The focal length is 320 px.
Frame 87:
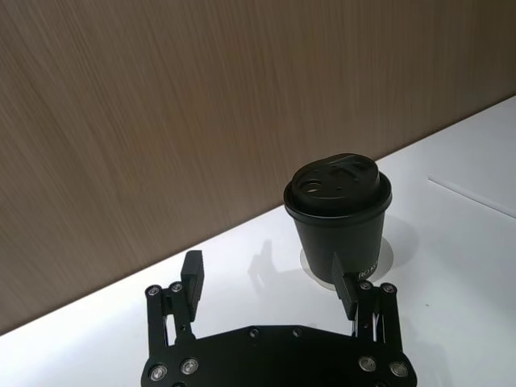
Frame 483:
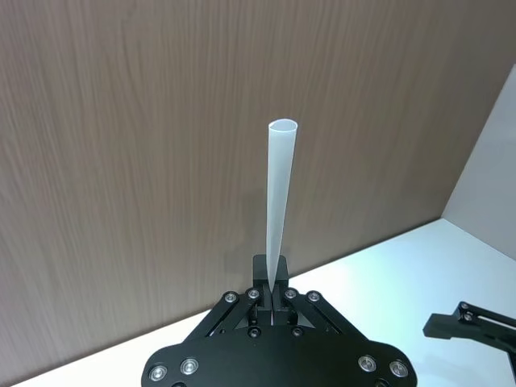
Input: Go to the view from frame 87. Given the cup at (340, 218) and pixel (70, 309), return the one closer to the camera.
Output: The cup at (340, 218).
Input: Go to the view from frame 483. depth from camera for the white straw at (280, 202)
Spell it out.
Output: Five inches.
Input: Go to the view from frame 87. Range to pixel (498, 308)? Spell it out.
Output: Ten inches.
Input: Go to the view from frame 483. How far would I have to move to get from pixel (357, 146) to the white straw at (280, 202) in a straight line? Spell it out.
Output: Fourteen inches.
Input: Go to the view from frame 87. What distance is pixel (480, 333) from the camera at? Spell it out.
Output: Nine inches.
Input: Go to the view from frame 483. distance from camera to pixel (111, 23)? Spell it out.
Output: Nine inches.
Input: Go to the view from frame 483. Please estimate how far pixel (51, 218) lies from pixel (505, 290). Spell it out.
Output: Twenty-nine inches.
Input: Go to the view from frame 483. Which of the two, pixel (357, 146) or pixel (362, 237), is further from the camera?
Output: Pixel (362, 237).
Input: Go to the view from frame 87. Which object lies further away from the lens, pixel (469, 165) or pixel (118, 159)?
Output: Pixel (469, 165).
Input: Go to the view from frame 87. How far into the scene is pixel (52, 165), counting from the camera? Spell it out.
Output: Twelve inches.
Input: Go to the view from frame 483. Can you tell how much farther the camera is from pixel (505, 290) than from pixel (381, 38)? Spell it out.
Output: Eight inches.
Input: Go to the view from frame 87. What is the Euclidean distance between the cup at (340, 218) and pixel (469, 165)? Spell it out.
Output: Twelve inches.
